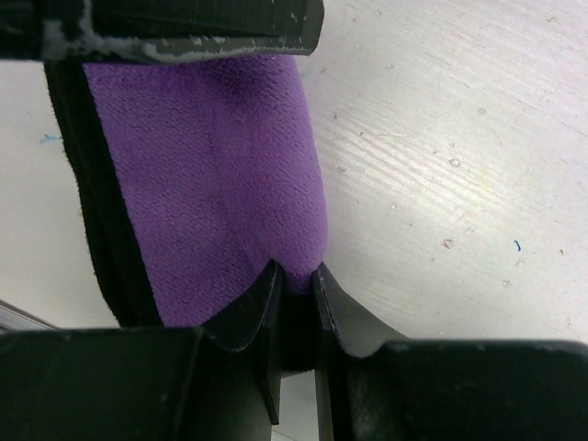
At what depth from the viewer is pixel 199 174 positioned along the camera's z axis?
14.7cm

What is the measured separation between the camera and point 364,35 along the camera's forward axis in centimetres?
15.6

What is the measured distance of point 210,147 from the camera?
0.476ft

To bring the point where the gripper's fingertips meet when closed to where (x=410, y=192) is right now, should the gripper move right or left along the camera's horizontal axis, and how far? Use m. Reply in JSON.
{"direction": "right", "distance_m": 0.049}

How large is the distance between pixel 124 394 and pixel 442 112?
0.161 m

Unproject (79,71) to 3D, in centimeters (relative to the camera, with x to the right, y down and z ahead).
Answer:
(-9.3, -6.5, 15.0)

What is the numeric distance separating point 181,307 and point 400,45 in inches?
5.73

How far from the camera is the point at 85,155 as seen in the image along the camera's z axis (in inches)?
5.93

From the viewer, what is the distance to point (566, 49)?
15.2cm

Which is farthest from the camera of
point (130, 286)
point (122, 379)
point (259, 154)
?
point (130, 286)

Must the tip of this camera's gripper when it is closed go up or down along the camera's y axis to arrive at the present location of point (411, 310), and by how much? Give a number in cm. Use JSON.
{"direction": "down", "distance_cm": 2.0}

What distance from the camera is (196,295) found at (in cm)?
14.9

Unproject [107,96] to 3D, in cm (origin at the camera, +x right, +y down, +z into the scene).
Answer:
(-8.0, -5.4, 14.8)

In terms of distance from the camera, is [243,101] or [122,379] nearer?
[122,379]

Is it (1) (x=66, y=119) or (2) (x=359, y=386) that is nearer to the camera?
(2) (x=359, y=386)

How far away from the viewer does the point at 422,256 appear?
16.1cm

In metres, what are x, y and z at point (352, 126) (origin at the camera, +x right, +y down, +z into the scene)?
(0.022, -0.044, 0.159)

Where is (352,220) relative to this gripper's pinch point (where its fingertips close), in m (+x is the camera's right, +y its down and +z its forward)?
(0.024, -0.021, 0.012)

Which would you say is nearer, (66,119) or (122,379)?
(122,379)

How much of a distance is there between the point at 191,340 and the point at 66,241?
0.165 metres

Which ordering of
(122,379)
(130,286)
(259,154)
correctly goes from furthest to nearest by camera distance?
(130,286), (259,154), (122,379)

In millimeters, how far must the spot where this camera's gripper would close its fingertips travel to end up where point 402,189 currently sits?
58

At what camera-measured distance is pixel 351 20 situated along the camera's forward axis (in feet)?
0.510

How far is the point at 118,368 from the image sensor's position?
0.032m

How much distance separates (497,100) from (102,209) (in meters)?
0.175

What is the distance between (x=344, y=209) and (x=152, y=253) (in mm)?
84

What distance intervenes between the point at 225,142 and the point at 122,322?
9.4 centimetres
